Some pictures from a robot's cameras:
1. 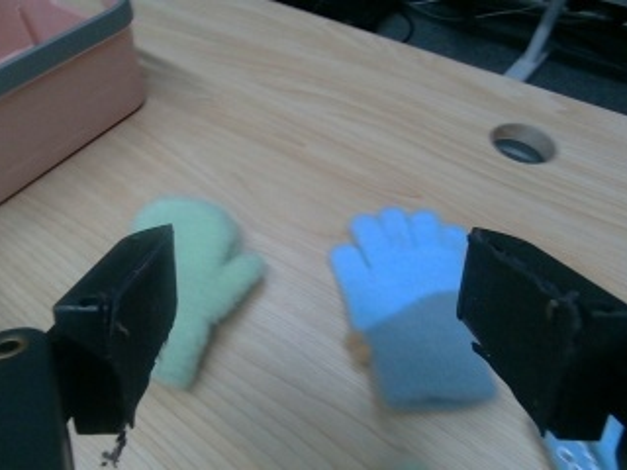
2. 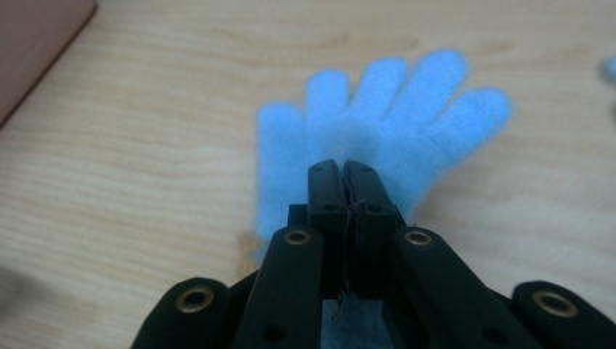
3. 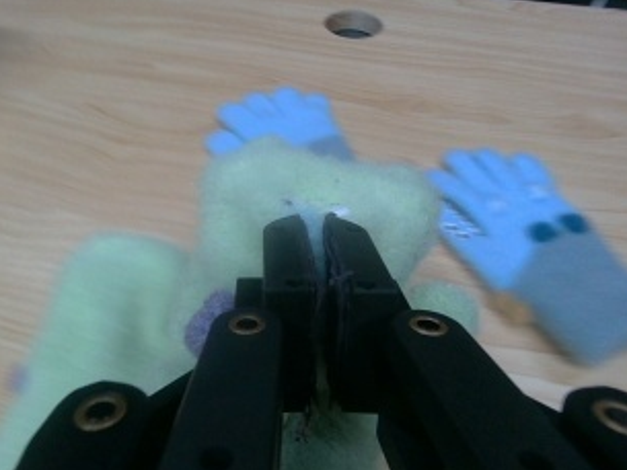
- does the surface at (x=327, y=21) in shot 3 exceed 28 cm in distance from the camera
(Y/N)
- Y
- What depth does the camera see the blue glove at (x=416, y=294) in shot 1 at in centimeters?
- Depth: 24.6 cm.
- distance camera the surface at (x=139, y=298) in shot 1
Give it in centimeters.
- Its depth is about 7.4 cm.
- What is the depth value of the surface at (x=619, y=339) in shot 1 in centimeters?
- About 6.9 cm.
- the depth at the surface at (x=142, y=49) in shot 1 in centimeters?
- 41.8 cm or so.
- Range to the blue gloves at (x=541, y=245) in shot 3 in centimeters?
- Roughly 23.3 cm.
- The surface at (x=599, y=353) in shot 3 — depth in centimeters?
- 19.2 cm.
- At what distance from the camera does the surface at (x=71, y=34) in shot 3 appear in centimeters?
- 35.8 cm.
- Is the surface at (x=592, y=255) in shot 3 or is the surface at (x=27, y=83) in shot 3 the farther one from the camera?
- The surface at (x=27, y=83) in shot 3, by depth.
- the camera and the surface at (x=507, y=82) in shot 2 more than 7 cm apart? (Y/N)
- Y
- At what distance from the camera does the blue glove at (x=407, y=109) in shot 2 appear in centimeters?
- That's 14.4 cm.
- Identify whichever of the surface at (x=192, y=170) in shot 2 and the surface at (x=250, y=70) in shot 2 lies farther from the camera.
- The surface at (x=250, y=70) in shot 2, I'd say.
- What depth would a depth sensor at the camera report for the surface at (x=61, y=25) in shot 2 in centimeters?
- It's 23.5 cm away.
